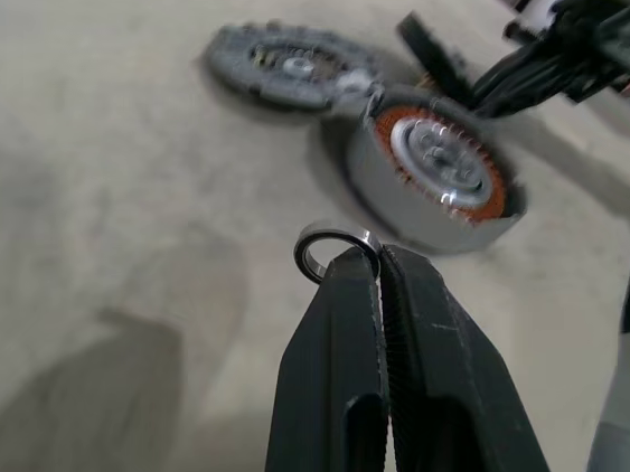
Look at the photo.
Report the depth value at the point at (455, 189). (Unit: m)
0.205 m.
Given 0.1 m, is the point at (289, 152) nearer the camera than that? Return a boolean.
False
